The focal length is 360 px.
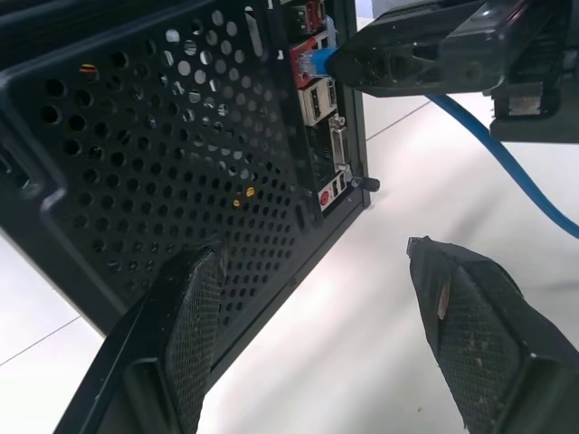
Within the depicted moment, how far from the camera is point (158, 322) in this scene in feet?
0.213

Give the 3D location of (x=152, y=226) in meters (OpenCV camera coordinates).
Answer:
(-0.051, 0.003, 0.132)

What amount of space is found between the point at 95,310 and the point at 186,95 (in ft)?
0.271

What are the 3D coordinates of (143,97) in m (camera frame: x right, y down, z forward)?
(-0.048, -0.040, 0.116)

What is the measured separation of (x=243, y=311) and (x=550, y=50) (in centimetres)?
16.5

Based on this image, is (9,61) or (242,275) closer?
(9,61)

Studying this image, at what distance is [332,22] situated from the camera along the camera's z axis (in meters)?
0.183

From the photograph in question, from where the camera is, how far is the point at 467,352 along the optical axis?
0.072 metres

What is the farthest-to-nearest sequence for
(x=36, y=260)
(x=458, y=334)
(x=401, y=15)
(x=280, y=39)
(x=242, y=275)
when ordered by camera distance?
1. (x=242, y=275)
2. (x=280, y=39)
3. (x=401, y=15)
4. (x=36, y=260)
5. (x=458, y=334)

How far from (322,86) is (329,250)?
11.1cm

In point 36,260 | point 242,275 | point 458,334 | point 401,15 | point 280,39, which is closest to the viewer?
point 458,334

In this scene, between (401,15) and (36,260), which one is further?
(401,15)

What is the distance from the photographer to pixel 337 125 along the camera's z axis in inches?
8.47

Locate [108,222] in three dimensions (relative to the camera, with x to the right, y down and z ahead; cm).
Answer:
(-6.0, 0.1, 11.8)

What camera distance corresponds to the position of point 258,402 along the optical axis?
0.178m

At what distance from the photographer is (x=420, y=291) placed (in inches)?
3.84

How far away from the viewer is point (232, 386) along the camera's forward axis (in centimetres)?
18.8

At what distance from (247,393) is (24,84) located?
16.2cm

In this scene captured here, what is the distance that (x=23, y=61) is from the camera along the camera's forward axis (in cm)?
8.9

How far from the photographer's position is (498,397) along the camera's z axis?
0.206 feet

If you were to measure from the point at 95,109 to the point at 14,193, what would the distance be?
3.2 cm

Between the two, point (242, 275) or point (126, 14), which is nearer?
point (126, 14)

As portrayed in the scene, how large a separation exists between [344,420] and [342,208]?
133 mm
